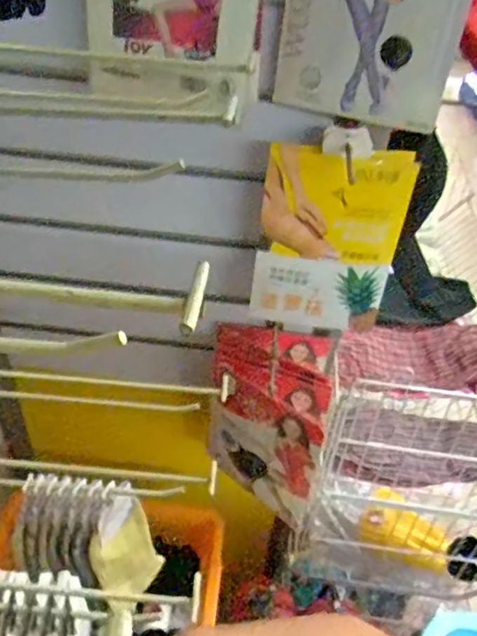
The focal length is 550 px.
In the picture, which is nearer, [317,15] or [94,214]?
[317,15]

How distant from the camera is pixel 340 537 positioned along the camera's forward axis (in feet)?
3.684

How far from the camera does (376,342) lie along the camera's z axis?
1.167 metres

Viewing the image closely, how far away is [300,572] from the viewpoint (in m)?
1.208

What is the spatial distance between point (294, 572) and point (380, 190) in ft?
2.985

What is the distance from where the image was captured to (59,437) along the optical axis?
1043 mm

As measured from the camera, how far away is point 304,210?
0.620m

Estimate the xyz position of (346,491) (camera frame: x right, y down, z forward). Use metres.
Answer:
(0.184, 0.292, 0.966)

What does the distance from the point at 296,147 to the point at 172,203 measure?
210mm

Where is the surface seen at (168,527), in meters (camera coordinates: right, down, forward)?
(-0.119, 0.354, 0.975)

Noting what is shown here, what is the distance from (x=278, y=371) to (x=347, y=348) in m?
0.429

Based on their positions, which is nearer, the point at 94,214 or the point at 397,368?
the point at 94,214

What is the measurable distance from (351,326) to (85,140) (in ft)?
1.385

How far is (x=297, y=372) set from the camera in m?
0.755

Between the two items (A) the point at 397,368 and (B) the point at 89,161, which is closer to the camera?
(B) the point at 89,161

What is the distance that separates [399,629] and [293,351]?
2.696 feet

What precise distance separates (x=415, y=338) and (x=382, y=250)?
2.003 ft

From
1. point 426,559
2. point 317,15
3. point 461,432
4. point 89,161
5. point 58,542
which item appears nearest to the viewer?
point 317,15

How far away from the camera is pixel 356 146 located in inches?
22.45

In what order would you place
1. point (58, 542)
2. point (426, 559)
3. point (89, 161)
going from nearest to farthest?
point (58, 542) < point (89, 161) < point (426, 559)

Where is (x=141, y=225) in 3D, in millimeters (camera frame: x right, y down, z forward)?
(-134, -130, 753)

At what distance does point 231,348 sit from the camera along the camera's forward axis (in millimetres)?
785

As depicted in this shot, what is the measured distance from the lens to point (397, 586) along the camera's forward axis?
118.6 cm
